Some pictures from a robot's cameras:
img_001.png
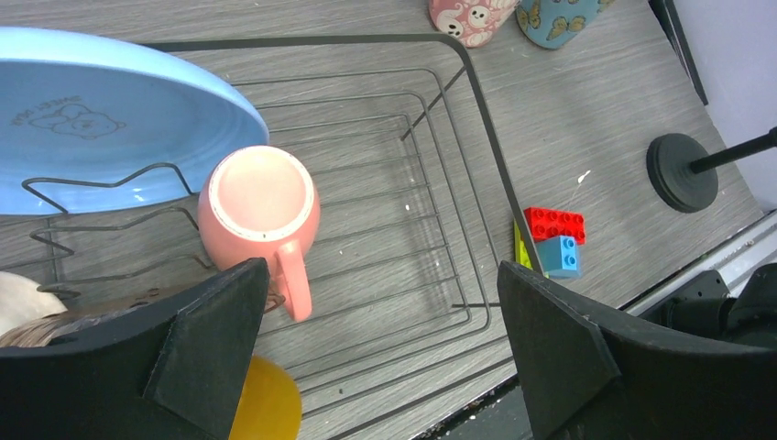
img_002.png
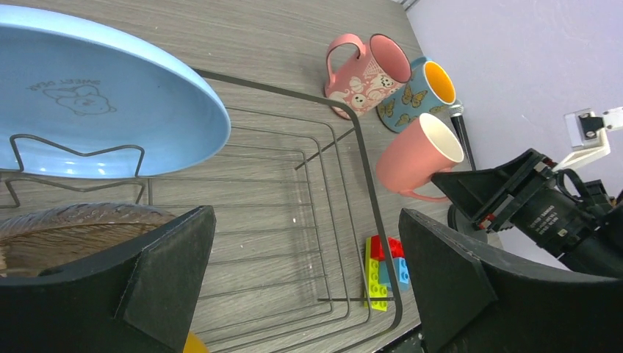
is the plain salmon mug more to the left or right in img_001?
left
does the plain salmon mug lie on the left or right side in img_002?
right
